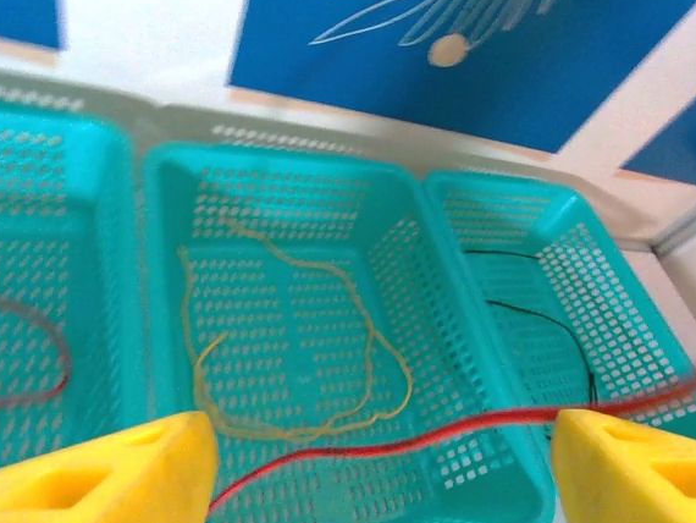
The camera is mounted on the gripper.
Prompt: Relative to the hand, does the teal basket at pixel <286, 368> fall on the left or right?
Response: left

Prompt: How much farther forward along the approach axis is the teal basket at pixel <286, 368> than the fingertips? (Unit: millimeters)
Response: 273 millimeters

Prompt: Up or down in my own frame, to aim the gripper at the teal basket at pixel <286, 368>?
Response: down

